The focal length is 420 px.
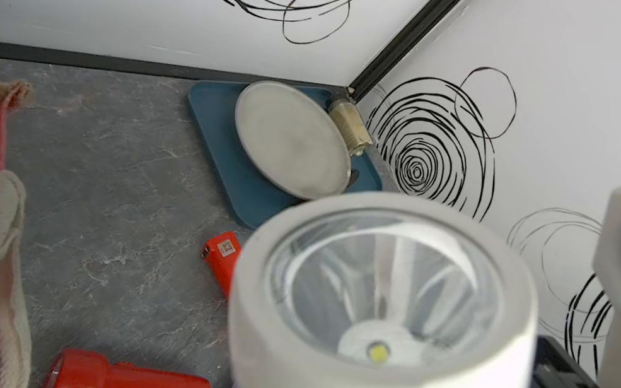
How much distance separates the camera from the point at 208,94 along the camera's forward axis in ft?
2.007

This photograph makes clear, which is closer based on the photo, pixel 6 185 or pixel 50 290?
pixel 6 185

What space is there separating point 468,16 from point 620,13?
0.808ft

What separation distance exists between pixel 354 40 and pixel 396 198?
733mm

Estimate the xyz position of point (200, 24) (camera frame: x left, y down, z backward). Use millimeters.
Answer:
(148, -223, -597)

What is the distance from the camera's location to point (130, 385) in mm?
377

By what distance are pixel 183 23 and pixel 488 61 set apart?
1.633 ft

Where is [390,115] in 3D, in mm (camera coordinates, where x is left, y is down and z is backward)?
(-172, -155, -863)

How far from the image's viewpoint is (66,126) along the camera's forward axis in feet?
1.584

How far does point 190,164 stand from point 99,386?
0.824 ft

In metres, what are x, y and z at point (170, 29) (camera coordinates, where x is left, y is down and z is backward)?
(0.183, -0.209, -0.584)

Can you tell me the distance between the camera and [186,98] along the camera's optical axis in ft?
1.952

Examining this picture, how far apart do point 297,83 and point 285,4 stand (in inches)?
7.24

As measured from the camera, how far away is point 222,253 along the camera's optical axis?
484mm

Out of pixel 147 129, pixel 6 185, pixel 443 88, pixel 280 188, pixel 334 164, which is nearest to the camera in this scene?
pixel 6 185

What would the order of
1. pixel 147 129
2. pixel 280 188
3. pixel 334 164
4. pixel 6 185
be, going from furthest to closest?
pixel 334 164 > pixel 280 188 > pixel 147 129 > pixel 6 185

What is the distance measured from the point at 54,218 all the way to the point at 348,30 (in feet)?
1.676

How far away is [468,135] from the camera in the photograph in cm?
74.0

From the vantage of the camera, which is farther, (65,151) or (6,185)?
(65,151)

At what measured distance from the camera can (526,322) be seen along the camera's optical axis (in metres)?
0.060

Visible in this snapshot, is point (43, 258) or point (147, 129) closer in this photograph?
point (43, 258)

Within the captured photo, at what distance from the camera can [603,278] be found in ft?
0.333

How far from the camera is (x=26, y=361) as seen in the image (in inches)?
9.83
